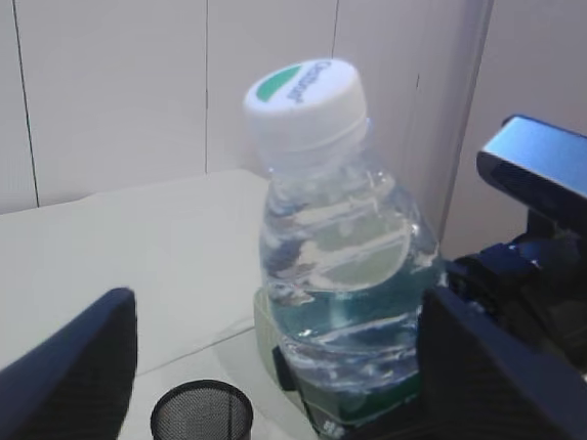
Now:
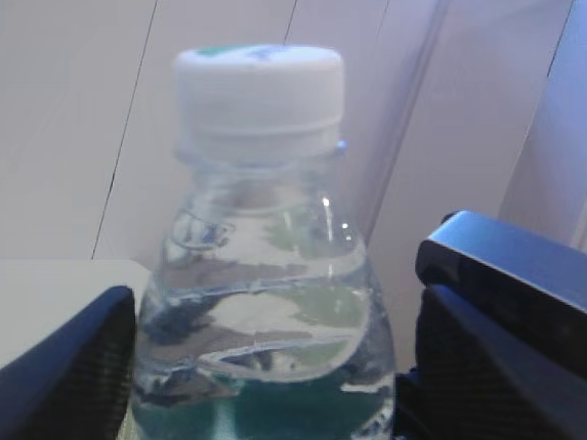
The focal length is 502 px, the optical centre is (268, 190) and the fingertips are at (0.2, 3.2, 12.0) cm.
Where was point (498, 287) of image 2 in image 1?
[543, 188]
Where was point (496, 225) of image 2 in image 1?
[548, 139]
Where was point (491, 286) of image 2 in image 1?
[538, 187]
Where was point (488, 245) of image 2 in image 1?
[537, 154]
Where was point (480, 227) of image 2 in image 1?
[530, 137]
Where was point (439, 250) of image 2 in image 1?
[492, 160]
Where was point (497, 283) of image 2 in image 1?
[542, 186]
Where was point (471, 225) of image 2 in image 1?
[523, 135]
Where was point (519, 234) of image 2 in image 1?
[564, 142]
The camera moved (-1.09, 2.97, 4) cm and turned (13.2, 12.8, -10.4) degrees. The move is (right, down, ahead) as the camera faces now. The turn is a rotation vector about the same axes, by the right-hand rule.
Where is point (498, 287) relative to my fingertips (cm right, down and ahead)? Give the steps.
Match in image 1: (543, 188)
Lens distortion: small
With the camera's turn undone = (543, 188) rotated by (-13.2, -12.8, 10.4) degrees = (404, 338)
Shift in x = 404 - 498 = -94 px
Pixels from centre = 404 - 268 = 136 px
Depth = (focal length * move right - pixels from centre * move ahead) / shift = (502 * (-1.09) - 136 * 4) / (-94) = (-547.18 - 544) / (-94) = -1091.18 / (-94) = 11.6 cm
Right of the camera = (x - centre x) * depth / focal length = (498 - 268) * 11.6 / 502 = 5.3 cm
Down from the camera = (y - centre y) * depth / focal length = (287 - 190) * 11.6 / 502 = 2.2 cm
Offset = (right, down, depth) - fingertips = (5.3, 2.2, 11.6) - (0.2, 3.2, 12.0) = (5.1, -1.0, -0.4) cm
Between the fingers? no
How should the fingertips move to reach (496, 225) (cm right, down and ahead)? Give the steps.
Match in image 1: (548, 139)
Lens distortion: small
With the camera's turn undone = (548, 139) rotated by (-13.2, -12.8, 10.4) degrees = (412, 292)
Shift in x = 412 - 496 = -84 px
Pixels from centre = 412 - 268 = 144 px
Depth = (focal length * move right - pixels from centre * move ahead) / shift = (502 * (-1.09) - 144 * 4) / (-84) = (-547.18 - 576) / (-84) = -1123.18 / (-84) = 13.4 cm
Right of the camera = (x - centre x) * depth / focal length = (496 - 268) * 13.4 / 502 = 6.1 cm
Down from the camera = (y - centre y) * depth / focal length = (225 - 190) * 13.4 / 502 = 0.9 cm
Offset = (right, down, depth) - fingertips = (6.1, 0.9, 13.4) - (0.2, 3.2, 12.0) = (5.9, -2.3, 1.4) cm
Between the fingers? no
